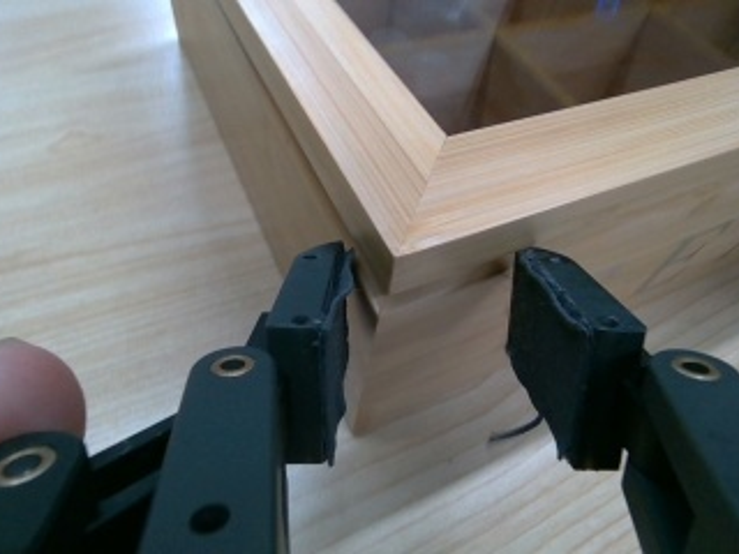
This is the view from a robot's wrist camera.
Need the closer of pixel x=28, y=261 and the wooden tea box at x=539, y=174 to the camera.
the wooden tea box at x=539, y=174
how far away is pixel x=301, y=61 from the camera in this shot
11.1 cm
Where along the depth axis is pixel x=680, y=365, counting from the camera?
6.8 cm
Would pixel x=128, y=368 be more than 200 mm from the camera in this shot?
no
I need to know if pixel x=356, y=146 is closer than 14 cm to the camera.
yes
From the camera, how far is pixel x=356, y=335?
10.9 cm
